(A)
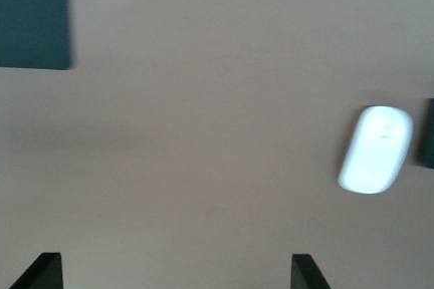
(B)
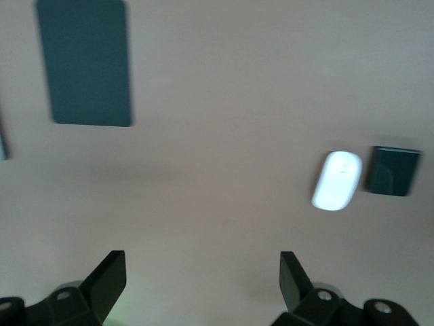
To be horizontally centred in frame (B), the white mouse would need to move left.
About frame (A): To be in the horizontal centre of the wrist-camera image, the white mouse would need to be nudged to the left.
